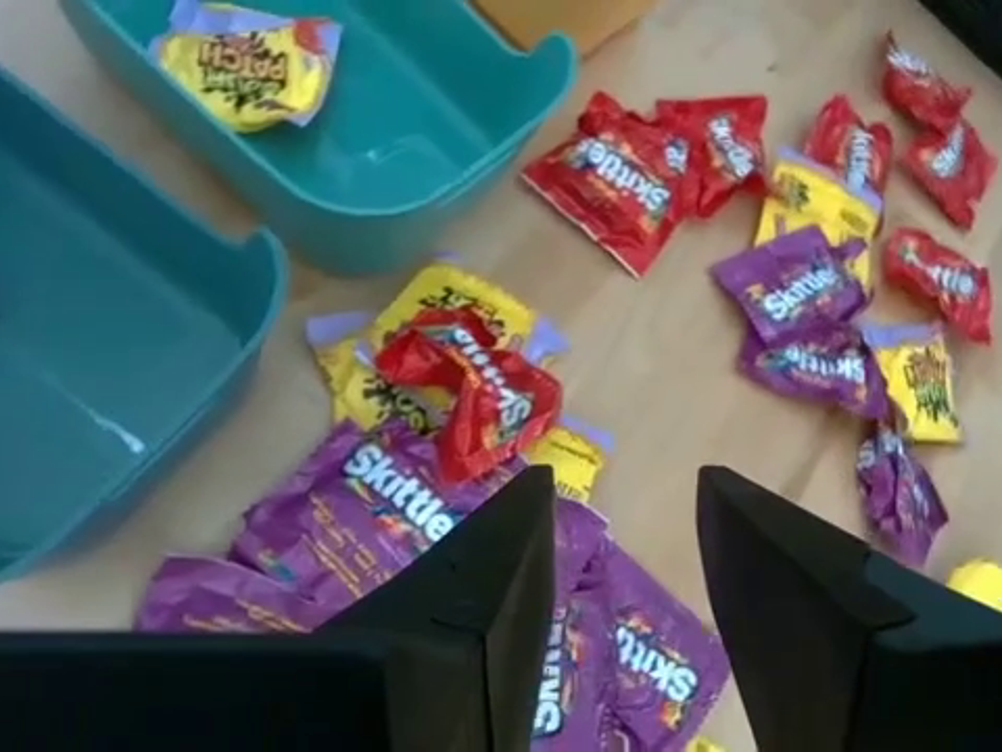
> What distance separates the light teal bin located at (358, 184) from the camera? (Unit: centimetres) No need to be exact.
32 centimetres
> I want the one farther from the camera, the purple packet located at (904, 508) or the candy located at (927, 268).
the candy
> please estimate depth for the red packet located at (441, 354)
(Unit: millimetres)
268 millimetres
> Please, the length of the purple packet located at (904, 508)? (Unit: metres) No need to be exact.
0.06 metres
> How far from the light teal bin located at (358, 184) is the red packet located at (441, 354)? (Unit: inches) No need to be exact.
4 inches
